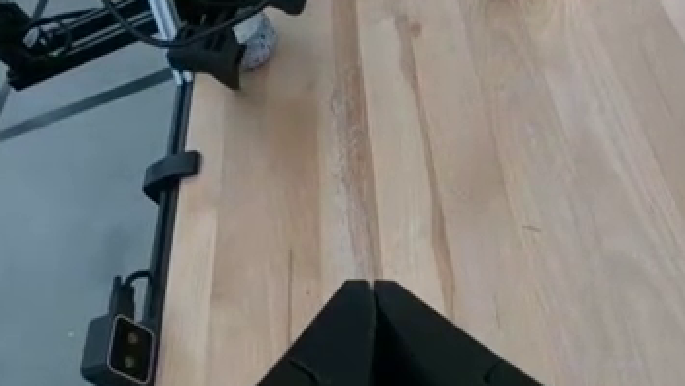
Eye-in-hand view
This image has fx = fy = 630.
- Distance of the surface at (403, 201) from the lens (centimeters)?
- 47.1 cm
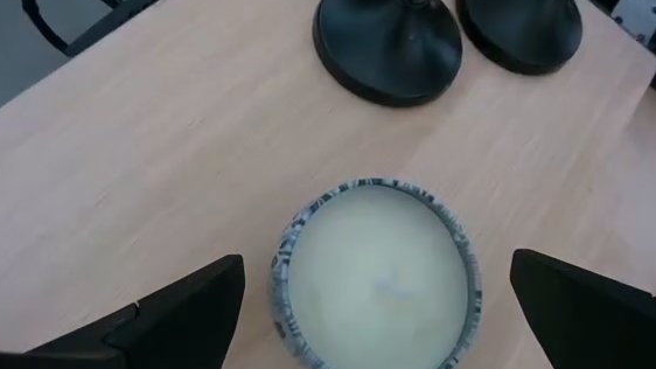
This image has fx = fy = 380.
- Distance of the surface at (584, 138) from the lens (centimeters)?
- 17.4 cm
